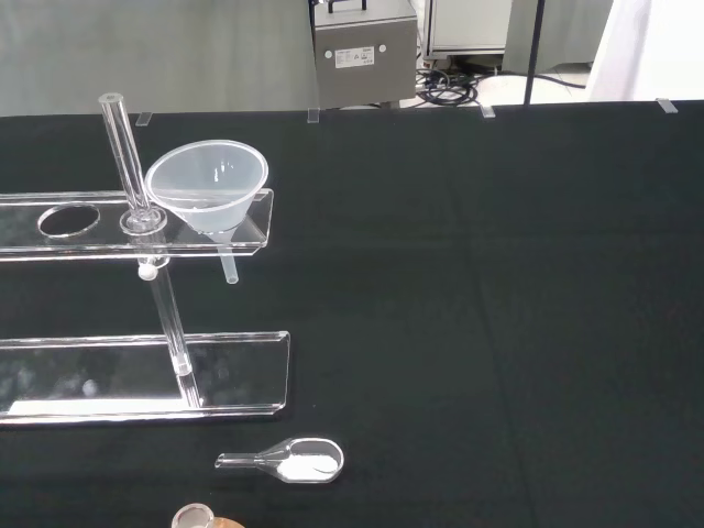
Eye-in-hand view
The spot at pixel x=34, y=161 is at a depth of 944 millimeters.
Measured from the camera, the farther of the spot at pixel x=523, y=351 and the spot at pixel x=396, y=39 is the spot at pixel x=396, y=39.
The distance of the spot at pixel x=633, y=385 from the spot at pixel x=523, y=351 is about 104 millimeters.
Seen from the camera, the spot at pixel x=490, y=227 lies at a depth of 828 millimeters.
